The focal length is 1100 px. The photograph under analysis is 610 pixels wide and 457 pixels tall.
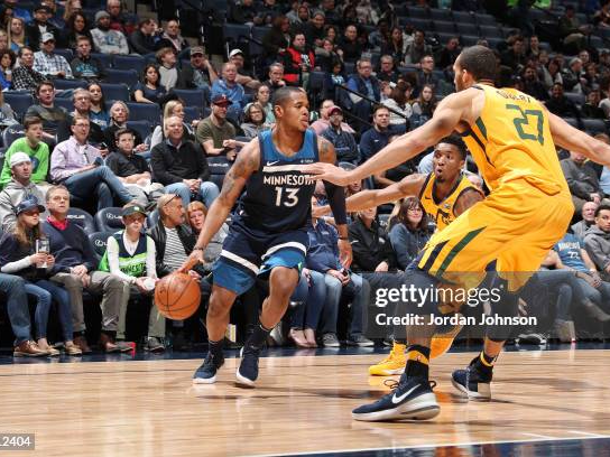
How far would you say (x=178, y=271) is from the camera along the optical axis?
7141 mm

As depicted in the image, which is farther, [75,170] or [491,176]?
[75,170]

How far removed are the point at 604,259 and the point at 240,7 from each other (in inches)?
276

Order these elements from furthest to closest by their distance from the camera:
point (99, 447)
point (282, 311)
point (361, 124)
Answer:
point (361, 124)
point (282, 311)
point (99, 447)

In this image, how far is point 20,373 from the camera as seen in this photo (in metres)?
7.64

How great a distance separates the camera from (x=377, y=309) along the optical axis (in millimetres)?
11105

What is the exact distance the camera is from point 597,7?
75.1 feet

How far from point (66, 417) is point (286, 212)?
6.73ft

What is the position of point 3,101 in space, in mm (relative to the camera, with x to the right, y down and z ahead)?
(-3219, -1361, 11776)

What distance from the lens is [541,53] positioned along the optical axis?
1892 cm

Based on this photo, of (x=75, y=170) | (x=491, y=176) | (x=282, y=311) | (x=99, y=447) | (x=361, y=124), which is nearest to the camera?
(x=99, y=447)

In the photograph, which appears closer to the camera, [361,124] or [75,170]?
[75,170]

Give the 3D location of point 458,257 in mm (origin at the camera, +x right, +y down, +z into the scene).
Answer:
(747, 140, 5386)

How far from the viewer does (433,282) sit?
5542mm

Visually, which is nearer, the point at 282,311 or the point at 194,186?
the point at 282,311

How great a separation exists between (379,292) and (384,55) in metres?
6.70

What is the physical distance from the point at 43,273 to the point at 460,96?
510 cm

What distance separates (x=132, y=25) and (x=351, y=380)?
8.88 metres

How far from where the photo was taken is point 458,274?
5.53m

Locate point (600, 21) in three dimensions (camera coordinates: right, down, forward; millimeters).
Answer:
(5949, -4166, 22227)

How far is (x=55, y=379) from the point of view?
7228mm

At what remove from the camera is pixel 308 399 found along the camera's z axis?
6.23 m

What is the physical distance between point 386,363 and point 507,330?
4.44ft
